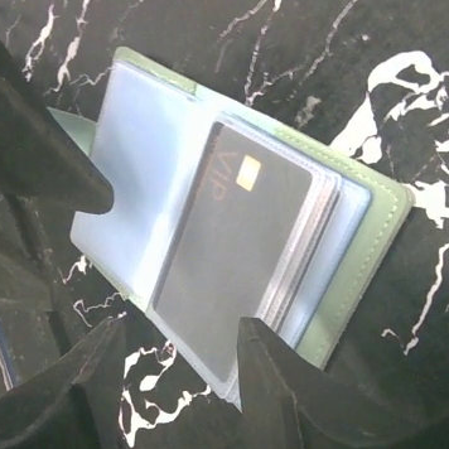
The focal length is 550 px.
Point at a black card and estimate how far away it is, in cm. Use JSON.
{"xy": [251, 186], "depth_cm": 19.5}
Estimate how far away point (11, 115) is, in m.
0.21
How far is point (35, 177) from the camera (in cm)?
22.5
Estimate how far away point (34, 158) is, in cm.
21.9
